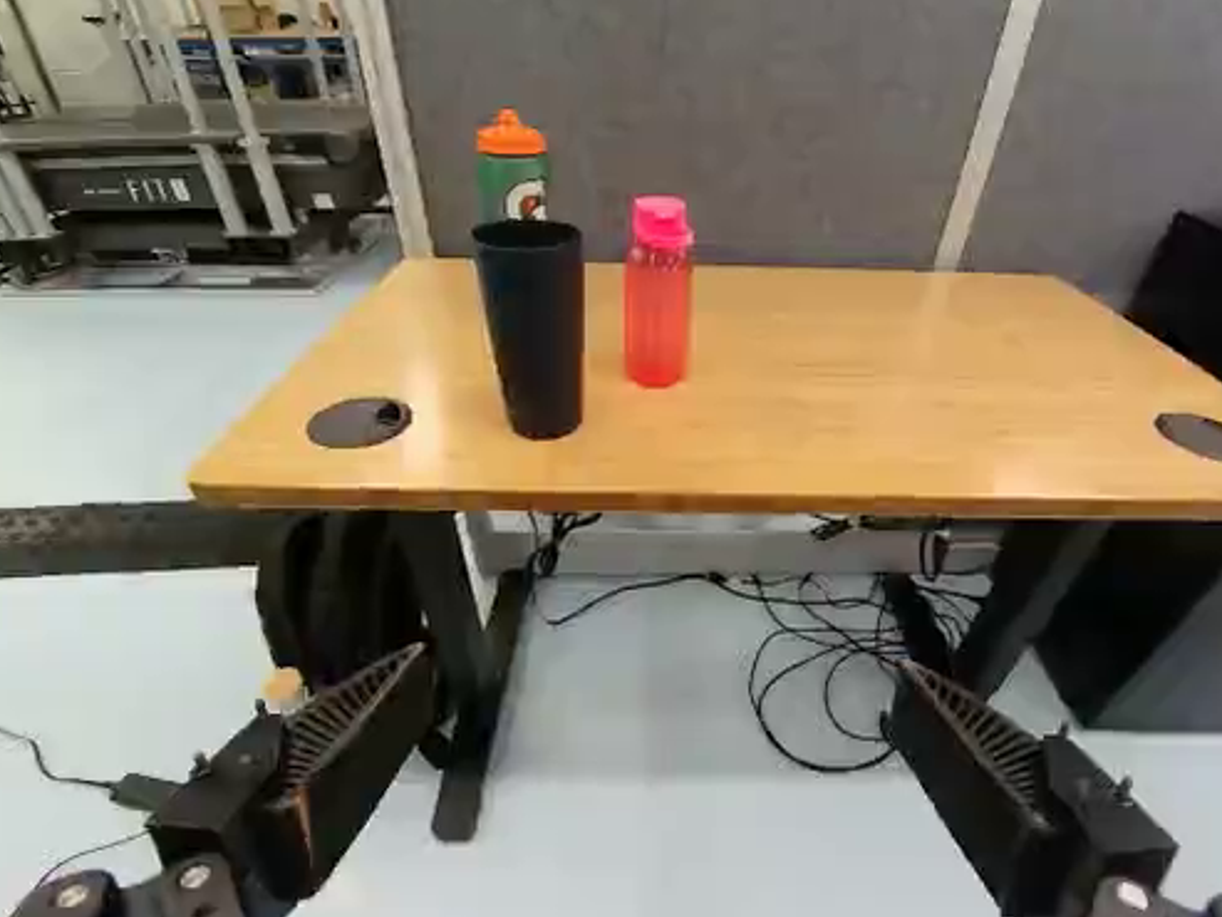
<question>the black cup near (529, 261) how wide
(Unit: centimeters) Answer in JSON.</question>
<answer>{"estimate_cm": 7.9}</answer>
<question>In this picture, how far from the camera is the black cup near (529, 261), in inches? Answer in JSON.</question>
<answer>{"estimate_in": 17.7}</answer>
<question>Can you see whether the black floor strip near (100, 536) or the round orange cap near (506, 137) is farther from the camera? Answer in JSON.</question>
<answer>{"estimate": "black floor strip"}</answer>
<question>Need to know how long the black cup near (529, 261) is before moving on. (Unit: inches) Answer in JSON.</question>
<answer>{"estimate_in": 7.2}</answer>
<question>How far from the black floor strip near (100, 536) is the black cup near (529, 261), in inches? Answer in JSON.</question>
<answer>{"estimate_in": 66.4}</answer>
